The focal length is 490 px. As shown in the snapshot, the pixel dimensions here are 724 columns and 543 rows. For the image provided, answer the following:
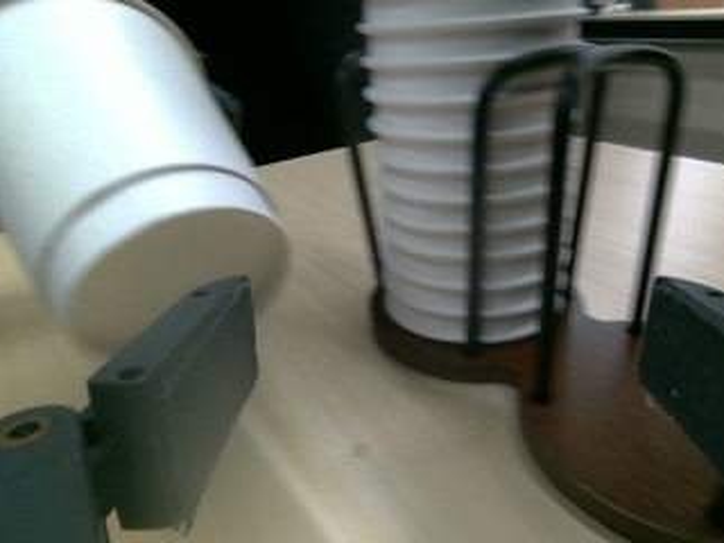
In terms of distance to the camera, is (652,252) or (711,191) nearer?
(652,252)

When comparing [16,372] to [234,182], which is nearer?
[234,182]

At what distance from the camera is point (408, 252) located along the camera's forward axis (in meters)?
0.206

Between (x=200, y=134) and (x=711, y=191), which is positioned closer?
(x=200, y=134)

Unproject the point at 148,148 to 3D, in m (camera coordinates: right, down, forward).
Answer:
(-0.052, -0.030, 0.125)

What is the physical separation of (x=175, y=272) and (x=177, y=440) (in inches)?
2.74

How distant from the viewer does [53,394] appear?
0.238 metres

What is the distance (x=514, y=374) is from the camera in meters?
0.199

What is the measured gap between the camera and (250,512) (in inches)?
6.56

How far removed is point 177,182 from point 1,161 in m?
0.046

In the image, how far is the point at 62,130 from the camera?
0.410 feet

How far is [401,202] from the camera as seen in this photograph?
20.1cm

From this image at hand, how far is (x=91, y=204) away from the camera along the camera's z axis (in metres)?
0.119

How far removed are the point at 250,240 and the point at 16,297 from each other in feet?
0.893

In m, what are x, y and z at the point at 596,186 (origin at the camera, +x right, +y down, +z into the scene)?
(0.203, -0.073, 0.408)

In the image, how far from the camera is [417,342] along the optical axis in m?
0.221

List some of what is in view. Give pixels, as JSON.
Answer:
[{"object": "empty holder ring", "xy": [625, 451]}]
